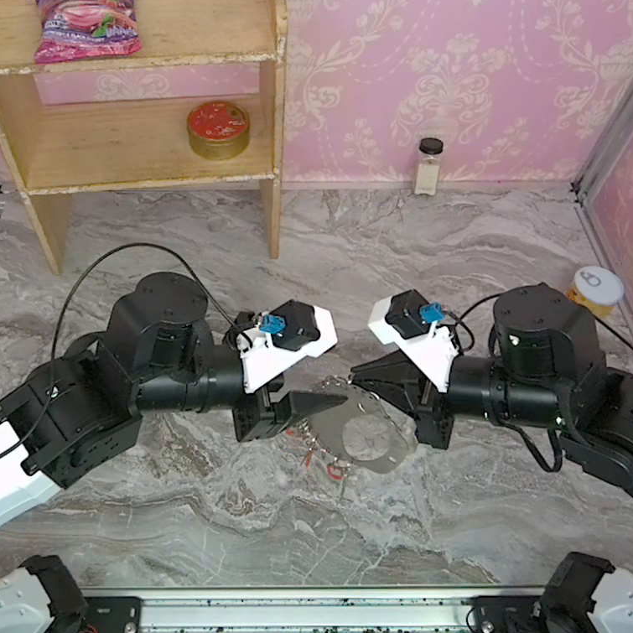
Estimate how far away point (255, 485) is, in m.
0.863
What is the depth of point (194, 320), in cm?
45.9
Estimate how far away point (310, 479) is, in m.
0.866
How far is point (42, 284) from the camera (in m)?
1.090
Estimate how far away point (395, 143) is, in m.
1.194
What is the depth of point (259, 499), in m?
0.849
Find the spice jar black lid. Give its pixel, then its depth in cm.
(429, 148), 117.3 cm
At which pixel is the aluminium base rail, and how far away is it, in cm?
(143, 628), 76.5 cm
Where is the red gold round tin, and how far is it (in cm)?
(217, 132), 96.5 cm
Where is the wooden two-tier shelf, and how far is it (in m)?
(57, 152), 0.990 m
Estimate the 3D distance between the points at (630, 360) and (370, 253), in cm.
44.3
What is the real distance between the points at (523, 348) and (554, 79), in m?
0.773
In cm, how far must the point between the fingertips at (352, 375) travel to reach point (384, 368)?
5.0
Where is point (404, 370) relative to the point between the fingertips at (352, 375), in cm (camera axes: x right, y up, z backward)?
3.8, 1.7, 6.4
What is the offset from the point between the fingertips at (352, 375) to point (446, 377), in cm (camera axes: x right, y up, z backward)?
7.2, 1.4, 7.9
